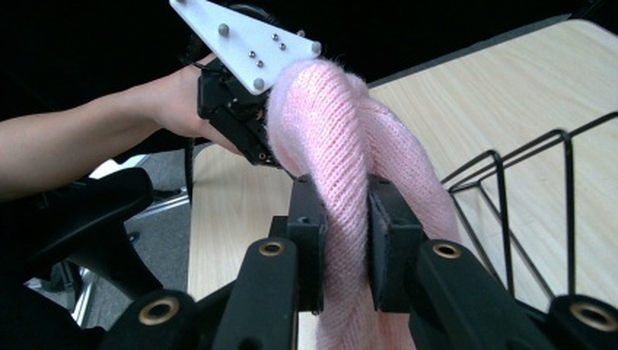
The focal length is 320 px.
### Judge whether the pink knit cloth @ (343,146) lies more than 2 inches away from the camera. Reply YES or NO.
YES

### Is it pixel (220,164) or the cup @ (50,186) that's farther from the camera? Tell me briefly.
No cup in view, so I can't say.

